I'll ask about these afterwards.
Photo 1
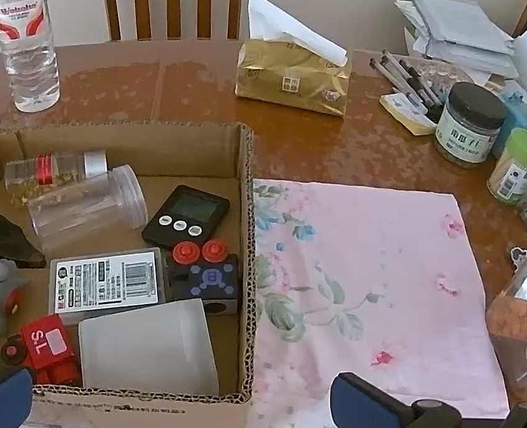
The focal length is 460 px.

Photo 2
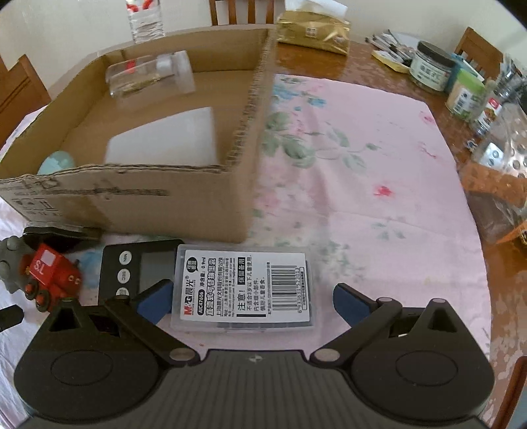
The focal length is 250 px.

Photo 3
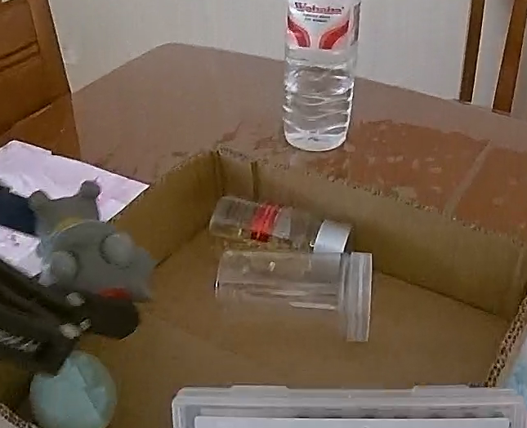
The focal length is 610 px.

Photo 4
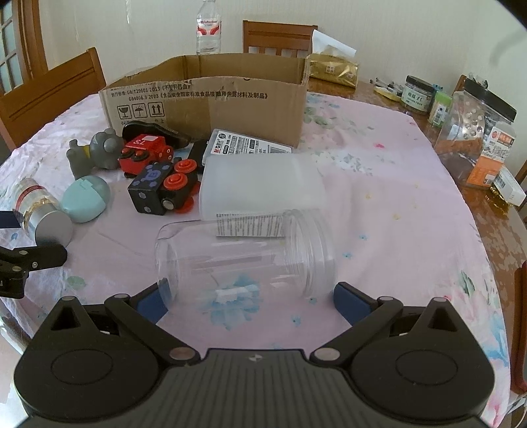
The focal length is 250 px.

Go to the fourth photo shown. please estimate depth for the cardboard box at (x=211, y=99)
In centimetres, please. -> 22.5
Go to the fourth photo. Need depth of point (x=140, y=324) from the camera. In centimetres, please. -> 6.8
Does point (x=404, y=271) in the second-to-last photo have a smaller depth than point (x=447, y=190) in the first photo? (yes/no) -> Yes
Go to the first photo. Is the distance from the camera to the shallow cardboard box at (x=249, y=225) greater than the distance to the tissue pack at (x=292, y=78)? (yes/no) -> No
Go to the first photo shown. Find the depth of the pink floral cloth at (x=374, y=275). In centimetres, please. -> 39.3
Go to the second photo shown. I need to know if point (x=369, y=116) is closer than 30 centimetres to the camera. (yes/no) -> Yes
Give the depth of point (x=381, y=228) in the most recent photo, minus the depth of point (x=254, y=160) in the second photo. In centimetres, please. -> 2.6
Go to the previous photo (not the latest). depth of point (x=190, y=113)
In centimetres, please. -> 64.5
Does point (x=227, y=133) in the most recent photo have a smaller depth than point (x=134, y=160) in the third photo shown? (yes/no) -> Yes
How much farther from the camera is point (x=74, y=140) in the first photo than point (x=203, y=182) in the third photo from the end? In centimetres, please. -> 28.2
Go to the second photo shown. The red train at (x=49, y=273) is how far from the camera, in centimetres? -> 13.3
